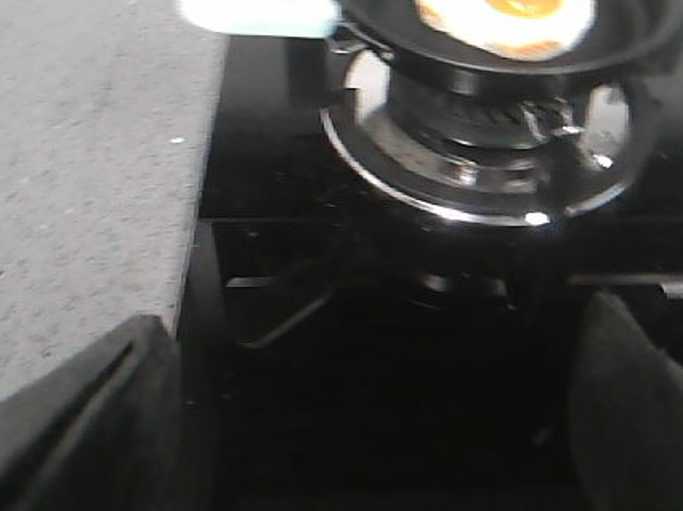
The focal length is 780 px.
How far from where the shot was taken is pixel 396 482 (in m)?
0.290

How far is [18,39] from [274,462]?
11.94 inches

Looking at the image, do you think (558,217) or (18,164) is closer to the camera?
(558,217)

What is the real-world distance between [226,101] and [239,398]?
17.7 cm

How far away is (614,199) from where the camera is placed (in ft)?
1.235

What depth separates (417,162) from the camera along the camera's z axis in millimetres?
378

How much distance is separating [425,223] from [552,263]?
61mm

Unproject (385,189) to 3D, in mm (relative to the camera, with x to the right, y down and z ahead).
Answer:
(21, -31, 372)

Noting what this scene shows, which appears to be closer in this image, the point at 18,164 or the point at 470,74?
the point at 470,74

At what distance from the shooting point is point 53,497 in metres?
0.082

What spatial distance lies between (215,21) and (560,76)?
135mm

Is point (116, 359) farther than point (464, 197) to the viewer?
No

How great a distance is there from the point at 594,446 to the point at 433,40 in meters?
0.280

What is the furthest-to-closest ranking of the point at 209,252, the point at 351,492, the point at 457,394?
the point at 209,252
the point at 457,394
the point at 351,492

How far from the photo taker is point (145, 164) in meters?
0.396

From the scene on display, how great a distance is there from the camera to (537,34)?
0.348 metres

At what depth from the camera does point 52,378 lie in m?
0.091

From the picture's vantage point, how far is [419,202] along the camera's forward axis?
366mm

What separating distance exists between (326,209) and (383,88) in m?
0.083

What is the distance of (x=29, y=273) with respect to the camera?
354mm

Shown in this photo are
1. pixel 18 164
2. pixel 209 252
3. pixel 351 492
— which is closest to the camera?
pixel 351 492

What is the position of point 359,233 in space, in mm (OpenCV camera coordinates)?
(9, -10, 363)

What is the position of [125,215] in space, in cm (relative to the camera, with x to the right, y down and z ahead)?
(-10.0, -1.9, 37.5)
